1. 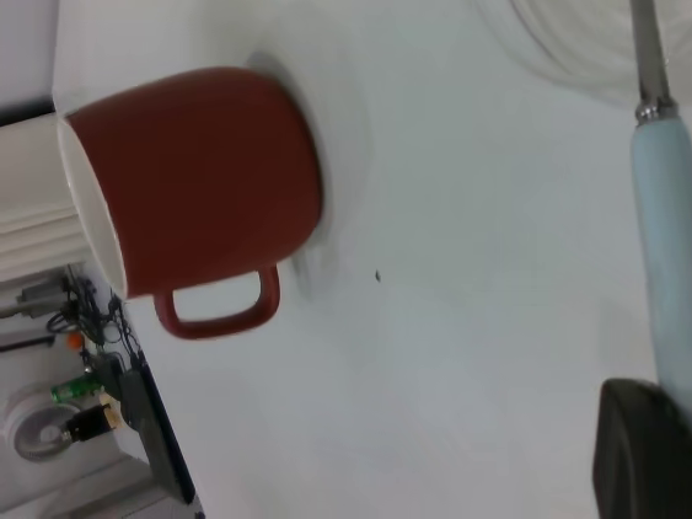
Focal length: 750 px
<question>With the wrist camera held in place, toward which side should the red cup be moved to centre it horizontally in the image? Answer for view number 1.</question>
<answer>Right.</answer>
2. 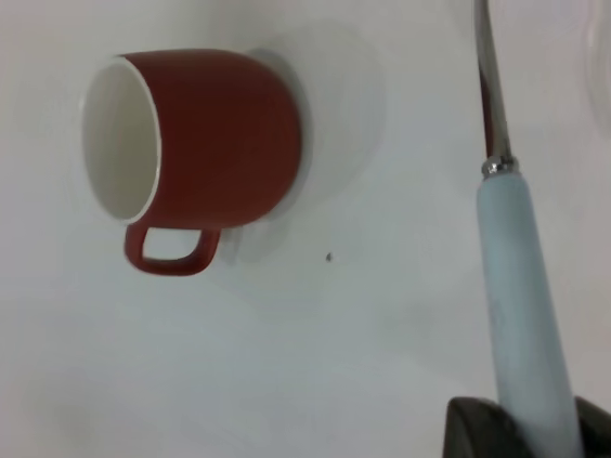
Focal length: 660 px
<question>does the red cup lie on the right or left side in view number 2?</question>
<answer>Left.</answer>
